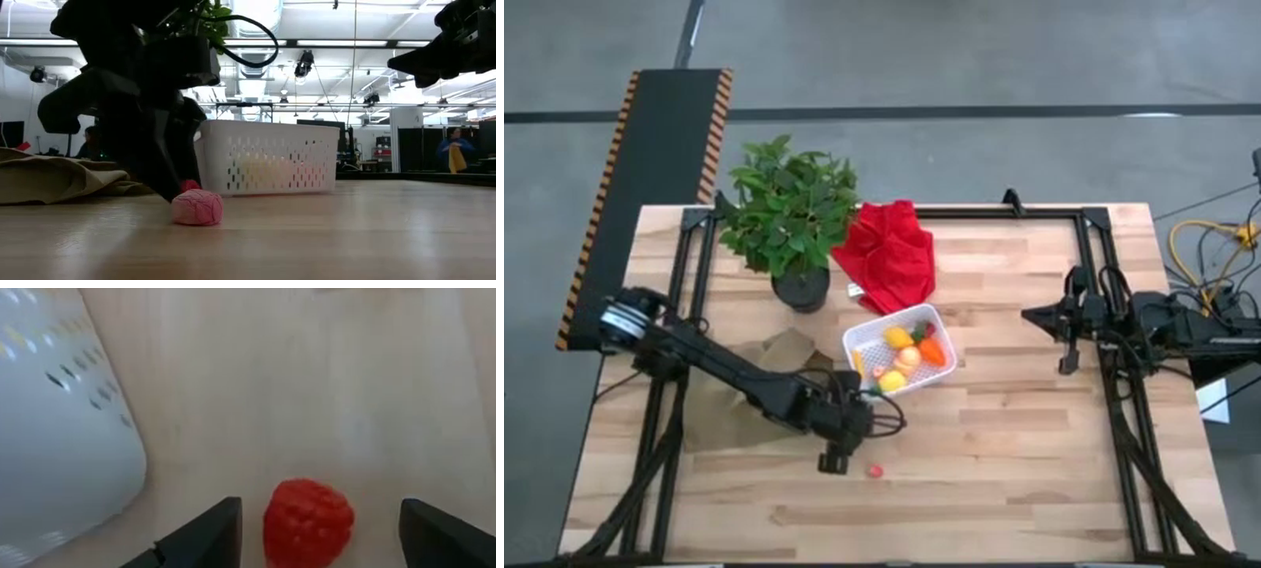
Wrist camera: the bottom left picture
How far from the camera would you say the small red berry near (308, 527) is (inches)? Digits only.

5.0

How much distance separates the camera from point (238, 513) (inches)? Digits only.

3.8

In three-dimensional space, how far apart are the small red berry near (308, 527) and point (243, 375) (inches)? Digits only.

2.4

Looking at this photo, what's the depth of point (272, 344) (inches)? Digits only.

6.1

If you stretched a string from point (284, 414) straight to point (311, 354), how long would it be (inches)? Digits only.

1.0

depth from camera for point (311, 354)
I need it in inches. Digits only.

6.0

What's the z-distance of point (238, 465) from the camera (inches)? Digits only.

5.8

